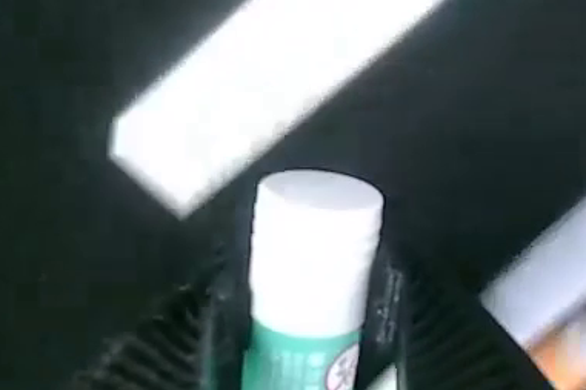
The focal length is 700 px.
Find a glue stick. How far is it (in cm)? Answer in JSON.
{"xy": [319, 218], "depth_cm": 11.0}
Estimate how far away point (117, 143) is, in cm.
12.1
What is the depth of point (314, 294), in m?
0.114
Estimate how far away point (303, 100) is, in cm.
11.6
